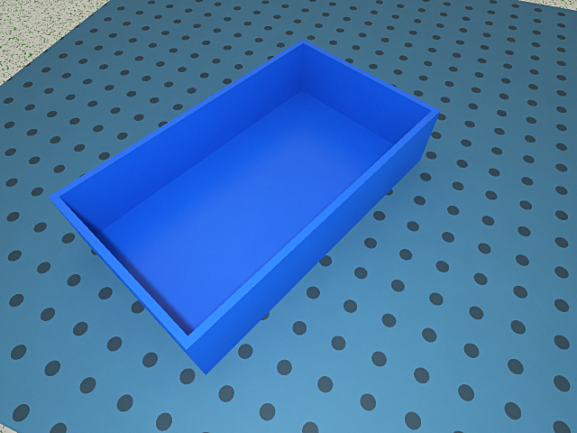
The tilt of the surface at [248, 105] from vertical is 0°.
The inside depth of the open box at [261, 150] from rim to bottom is 7.8 cm.
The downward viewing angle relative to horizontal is 56°.
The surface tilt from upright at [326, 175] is 90°.
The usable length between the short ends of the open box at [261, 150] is 36.0 cm.
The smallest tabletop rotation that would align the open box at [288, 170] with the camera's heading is 43°.
